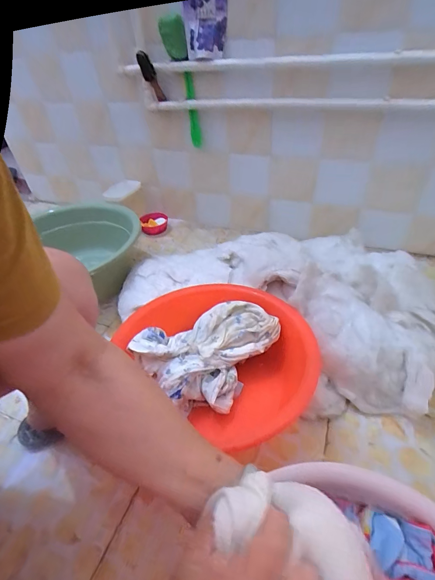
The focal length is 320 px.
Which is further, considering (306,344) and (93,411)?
(306,344)

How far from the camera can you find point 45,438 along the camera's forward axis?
0.622m

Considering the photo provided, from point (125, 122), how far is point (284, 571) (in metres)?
1.206

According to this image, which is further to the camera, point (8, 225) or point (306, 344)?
point (306, 344)

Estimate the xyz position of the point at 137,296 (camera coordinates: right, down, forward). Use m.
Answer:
(-0.210, 0.018, 0.831)

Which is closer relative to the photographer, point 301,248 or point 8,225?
point 8,225

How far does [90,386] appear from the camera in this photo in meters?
0.293

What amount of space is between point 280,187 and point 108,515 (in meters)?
1.228

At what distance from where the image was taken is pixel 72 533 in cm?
53.4

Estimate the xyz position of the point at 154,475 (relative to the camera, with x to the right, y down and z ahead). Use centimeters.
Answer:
(-5.8, 17.1, 29.2)

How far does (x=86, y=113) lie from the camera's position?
1126 millimetres

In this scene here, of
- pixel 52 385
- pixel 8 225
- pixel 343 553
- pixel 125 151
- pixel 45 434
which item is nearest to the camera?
pixel 8 225

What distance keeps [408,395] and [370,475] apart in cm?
24.5

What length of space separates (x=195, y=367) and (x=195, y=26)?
86.7 centimetres

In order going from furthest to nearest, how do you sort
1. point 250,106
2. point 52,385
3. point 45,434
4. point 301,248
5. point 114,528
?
point 250,106, point 301,248, point 45,434, point 114,528, point 52,385

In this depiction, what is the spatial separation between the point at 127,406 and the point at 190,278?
0.572 metres

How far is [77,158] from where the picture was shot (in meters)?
1.239

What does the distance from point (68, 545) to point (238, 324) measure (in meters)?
0.488

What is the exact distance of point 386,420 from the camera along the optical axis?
0.630 m

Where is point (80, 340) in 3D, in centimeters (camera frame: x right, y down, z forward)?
(-12.7, 4.6, 29.4)

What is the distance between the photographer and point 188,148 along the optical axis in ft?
3.475

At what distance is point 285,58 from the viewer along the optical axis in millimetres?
872

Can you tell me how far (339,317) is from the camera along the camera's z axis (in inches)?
25.60
